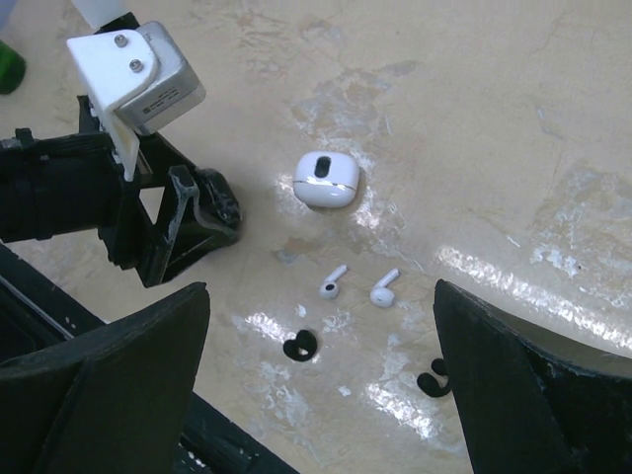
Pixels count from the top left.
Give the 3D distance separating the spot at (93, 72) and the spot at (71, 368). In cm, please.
About 15.9 centimeters, straight-line.
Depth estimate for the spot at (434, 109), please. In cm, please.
About 31.4 centimeters from the camera.
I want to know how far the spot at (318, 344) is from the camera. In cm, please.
The depth is 30.7 centimeters.
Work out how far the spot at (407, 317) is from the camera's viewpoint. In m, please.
Its depth is about 0.289 meters.
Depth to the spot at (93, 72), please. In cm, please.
Depth: 17.5 centimeters.
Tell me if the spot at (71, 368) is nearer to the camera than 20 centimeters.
Yes
